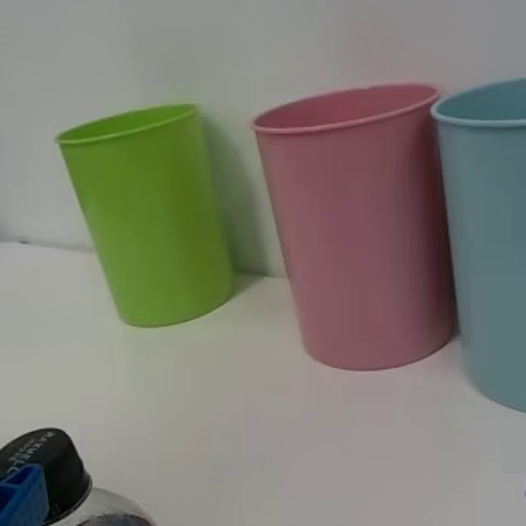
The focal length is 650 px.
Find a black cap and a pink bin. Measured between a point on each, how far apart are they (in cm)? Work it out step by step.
Black cap: pixel (66, 477), depth: about 23.5 cm
Pink bin: pixel (356, 201), depth: about 51.1 cm
Offset in the image plane: about 19.5 cm
Depth offset = 51.1 - 23.5 = 27.6 cm
Straight-line distance = sqrt(offset in the image plane^2 + depth offset^2) = sqrt(19.5^2 + 27.6^2) = 33.8 cm
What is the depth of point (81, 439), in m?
0.563
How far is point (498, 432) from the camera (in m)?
0.473
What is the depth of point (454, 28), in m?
0.554
